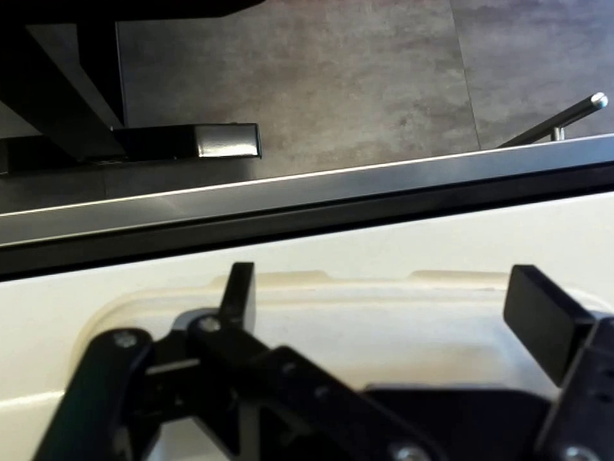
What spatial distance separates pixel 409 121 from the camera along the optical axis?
3.963 ft

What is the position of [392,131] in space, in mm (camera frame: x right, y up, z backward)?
(215, 250, -1196)

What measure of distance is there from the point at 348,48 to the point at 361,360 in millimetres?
1139

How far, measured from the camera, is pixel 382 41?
4.038 ft

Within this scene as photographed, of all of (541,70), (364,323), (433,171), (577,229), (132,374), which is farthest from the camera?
(541,70)

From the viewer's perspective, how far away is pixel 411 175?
0.300 metres

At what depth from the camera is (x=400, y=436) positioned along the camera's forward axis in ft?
0.237

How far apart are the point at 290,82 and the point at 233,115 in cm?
16.6

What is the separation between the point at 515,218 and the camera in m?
0.249

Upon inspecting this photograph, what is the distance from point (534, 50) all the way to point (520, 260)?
50.03 inches

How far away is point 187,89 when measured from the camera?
1.126 meters

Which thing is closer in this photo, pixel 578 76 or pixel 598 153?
pixel 598 153

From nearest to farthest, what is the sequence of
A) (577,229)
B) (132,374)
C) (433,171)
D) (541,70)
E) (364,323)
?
1. (132,374)
2. (364,323)
3. (577,229)
4. (433,171)
5. (541,70)

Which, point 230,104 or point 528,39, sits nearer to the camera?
point 230,104

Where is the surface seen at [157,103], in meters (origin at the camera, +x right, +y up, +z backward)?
(-0.357, 0.303, -1.110)

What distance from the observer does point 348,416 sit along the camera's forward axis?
77 millimetres

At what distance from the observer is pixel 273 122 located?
1.148 metres

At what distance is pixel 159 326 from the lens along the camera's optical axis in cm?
19.9

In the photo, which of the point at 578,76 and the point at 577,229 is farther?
the point at 578,76

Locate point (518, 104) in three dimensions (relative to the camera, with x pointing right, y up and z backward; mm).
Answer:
(559, 333, -1266)

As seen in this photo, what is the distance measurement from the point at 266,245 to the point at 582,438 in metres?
0.168

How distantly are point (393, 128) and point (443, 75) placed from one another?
208mm

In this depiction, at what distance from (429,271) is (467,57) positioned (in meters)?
1.189
